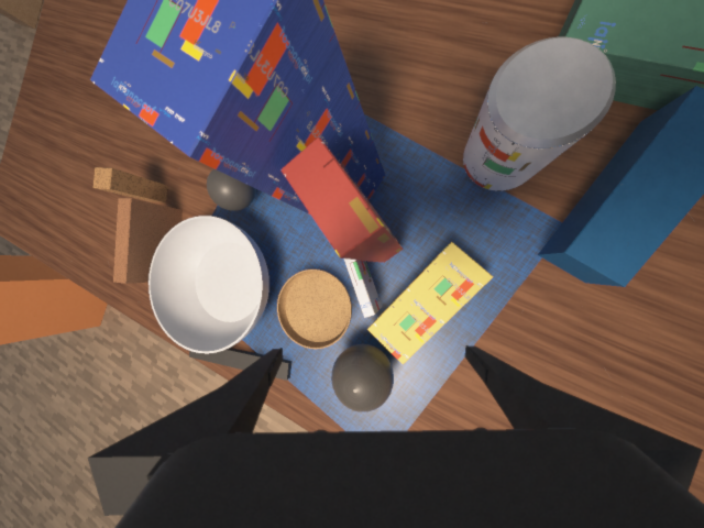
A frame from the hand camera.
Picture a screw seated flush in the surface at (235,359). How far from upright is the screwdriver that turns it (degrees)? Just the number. 1
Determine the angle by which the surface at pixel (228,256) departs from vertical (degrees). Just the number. 90
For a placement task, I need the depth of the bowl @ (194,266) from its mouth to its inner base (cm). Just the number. 4
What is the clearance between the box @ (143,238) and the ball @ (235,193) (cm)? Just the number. 8
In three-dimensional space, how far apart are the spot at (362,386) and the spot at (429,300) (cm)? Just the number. 11
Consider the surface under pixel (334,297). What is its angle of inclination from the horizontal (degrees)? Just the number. 0
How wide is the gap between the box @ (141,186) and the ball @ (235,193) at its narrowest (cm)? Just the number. 11
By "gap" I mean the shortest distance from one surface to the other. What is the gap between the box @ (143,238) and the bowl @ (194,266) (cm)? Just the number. 1
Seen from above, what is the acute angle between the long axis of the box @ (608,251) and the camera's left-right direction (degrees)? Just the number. 56
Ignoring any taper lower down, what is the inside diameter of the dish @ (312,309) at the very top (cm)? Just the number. 9
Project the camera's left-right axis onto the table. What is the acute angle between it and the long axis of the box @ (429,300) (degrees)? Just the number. 47
